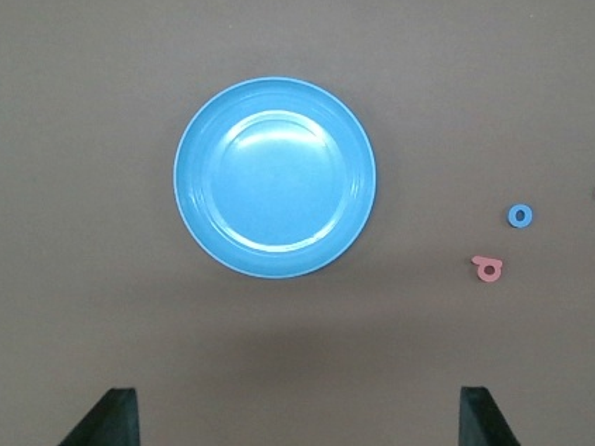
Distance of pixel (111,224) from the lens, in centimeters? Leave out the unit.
57.0
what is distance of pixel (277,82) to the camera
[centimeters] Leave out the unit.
52.8
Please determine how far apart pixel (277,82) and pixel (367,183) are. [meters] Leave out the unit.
0.133
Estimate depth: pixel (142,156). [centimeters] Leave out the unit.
56.1
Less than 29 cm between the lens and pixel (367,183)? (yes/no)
No
